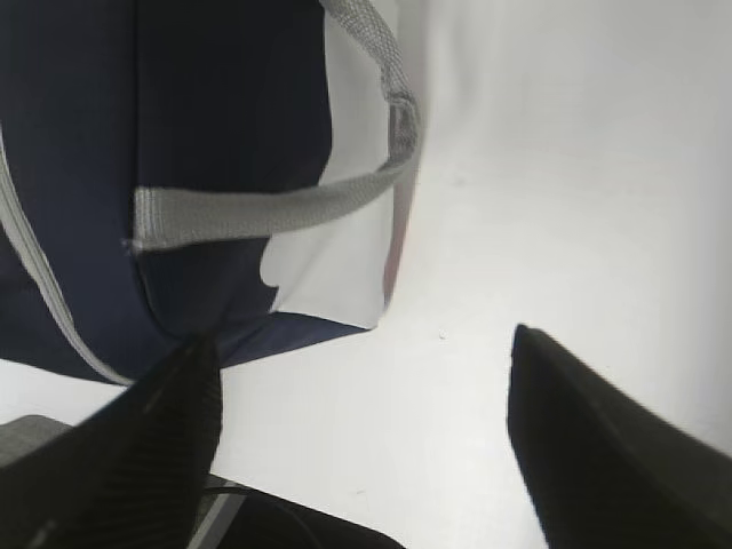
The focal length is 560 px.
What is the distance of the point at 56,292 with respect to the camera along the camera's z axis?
181mm

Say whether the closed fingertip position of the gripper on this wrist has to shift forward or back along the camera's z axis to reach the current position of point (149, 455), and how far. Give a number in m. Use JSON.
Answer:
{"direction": "back", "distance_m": 0.036}

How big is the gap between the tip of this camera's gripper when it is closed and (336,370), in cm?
27.0

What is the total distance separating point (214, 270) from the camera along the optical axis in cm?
20.8

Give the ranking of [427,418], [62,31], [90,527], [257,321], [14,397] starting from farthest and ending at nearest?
[14,397] > [427,418] > [257,321] > [62,31] > [90,527]

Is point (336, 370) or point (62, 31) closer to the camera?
point (62, 31)

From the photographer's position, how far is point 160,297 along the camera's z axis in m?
0.185

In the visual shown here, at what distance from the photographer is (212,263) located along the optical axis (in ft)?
0.672

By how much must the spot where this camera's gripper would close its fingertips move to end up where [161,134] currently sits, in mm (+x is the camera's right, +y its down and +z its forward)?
(-61, -61, 47)

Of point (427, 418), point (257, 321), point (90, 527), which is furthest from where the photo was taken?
point (427, 418)

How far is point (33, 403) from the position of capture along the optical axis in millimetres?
484

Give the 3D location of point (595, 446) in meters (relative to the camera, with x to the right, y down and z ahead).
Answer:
(0.032, 0.028, 0.081)

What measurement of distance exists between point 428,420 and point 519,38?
240mm

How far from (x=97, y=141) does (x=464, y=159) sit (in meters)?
0.228

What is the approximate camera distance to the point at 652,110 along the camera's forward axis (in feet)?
0.993

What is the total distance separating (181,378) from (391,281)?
27.3cm

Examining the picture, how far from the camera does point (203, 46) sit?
0.588 feet

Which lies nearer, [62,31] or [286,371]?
[62,31]

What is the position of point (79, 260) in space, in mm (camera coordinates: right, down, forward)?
(-89, 2, 174)

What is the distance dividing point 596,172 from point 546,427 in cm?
24.9

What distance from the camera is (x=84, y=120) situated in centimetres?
15.9

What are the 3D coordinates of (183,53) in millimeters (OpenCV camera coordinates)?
(-57, -61, 173)

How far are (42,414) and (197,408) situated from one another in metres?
0.466

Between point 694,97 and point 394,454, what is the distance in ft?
0.906

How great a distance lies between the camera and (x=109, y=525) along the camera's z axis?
2.82 inches

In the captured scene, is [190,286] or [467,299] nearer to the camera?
[190,286]

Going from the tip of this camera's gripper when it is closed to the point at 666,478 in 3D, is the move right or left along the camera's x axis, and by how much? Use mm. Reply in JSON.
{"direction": "right", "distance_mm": 37}
